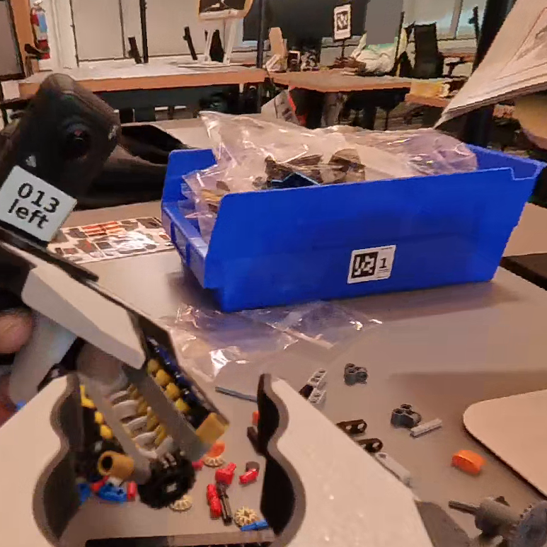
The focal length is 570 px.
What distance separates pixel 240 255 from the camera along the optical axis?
49.5 cm

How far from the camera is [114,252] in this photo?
2.218ft

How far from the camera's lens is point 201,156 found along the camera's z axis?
66.5 centimetres

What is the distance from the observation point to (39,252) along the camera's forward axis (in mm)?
277

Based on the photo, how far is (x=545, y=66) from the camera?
1.161ft

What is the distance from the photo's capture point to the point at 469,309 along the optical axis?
1.760ft

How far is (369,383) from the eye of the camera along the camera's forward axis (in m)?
0.409

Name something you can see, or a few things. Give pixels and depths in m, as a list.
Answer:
- sub-assembly (154,417): 0.192 m
- worktop (412,344): 0.470 m
- blue bin (338,233): 0.520 m
